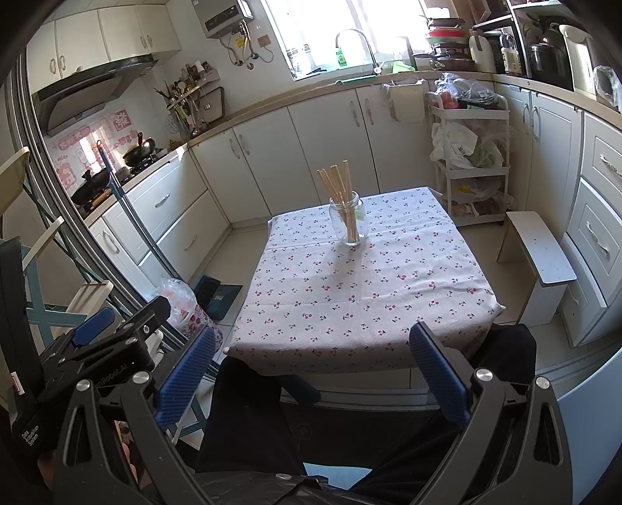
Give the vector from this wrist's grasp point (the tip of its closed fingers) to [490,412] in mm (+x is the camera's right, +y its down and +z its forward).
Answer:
(53, 10, -83)

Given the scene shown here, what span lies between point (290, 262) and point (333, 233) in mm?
142

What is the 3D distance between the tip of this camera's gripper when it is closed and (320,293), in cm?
36.6

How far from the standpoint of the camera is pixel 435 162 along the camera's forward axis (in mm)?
1017

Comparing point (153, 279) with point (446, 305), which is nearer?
point (446, 305)

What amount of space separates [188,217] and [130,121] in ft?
3.576

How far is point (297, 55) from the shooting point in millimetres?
1277

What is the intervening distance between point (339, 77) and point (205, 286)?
156.4 centimetres

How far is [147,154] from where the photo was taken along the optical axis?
1.186 metres

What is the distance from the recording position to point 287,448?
1.045 ft

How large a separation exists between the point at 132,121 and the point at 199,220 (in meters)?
1.125

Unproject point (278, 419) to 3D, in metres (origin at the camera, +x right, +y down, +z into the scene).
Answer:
(-0.067, 0.309, 0.385)

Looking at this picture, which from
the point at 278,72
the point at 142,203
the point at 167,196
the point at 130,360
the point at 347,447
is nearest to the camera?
the point at 130,360

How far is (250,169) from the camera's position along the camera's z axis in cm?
139.1

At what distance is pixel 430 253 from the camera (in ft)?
1.565

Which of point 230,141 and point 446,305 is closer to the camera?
point 446,305

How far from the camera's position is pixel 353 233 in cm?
56.2

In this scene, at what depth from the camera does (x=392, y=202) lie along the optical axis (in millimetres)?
665

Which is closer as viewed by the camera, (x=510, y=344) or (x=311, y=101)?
(x=510, y=344)

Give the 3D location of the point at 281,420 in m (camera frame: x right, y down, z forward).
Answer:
(-0.062, 0.314, 0.391)

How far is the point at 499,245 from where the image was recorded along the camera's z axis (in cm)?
90.5

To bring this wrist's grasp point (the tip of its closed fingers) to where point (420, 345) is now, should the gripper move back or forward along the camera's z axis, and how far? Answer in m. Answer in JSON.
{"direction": "back", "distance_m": 0.028}

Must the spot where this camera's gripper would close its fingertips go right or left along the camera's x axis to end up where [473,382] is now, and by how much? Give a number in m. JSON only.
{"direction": "right", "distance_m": 0.056}

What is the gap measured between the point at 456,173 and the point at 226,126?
127.1 centimetres

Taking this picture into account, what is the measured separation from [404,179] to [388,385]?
105.5 cm

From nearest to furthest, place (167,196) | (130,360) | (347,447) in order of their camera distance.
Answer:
(130,360) → (347,447) → (167,196)

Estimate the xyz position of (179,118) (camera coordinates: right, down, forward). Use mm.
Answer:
(-1117, -1184, 1509)
